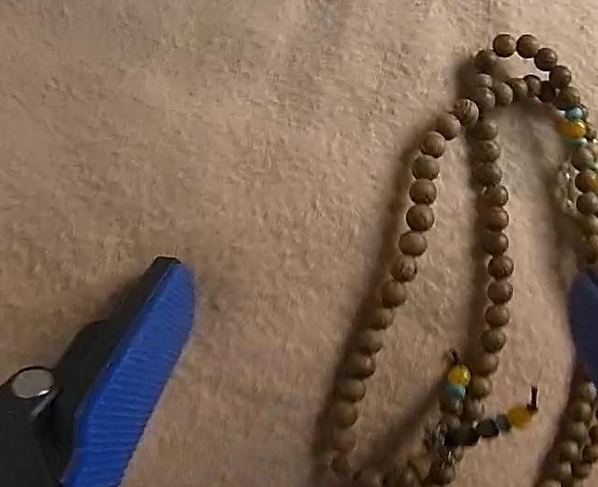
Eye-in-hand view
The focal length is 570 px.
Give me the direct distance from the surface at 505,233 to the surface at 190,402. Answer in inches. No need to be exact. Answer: 4 inches
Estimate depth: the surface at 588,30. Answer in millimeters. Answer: 158 millimeters
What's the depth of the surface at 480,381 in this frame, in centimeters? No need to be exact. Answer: 14 centimeters
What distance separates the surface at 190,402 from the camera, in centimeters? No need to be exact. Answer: 13 centimeters
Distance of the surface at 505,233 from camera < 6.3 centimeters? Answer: nope
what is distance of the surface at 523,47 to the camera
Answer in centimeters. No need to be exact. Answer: 14 centimeters
